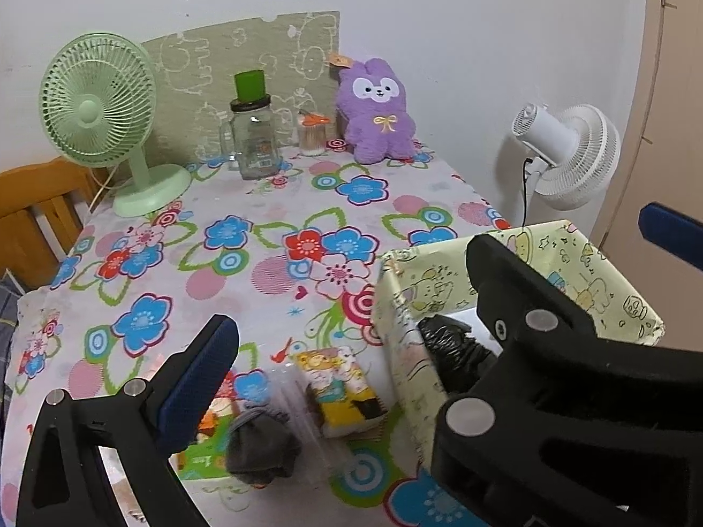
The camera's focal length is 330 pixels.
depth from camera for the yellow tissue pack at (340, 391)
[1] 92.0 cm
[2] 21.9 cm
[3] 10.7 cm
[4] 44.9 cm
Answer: [2] 21.9 cm
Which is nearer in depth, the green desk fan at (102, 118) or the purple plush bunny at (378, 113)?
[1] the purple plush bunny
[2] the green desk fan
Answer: [2] the green desk fan
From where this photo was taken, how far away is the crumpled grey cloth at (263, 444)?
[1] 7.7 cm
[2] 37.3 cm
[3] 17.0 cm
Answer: [3] 17.0 cm
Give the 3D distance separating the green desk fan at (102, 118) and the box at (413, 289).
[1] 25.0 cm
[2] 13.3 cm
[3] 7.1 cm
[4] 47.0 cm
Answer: [4] 47.0 cm
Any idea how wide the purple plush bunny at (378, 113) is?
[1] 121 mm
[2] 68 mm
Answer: [1] 121 mm
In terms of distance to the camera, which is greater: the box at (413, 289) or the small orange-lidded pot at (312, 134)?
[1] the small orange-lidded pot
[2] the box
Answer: [1] the small orange-lidded pot
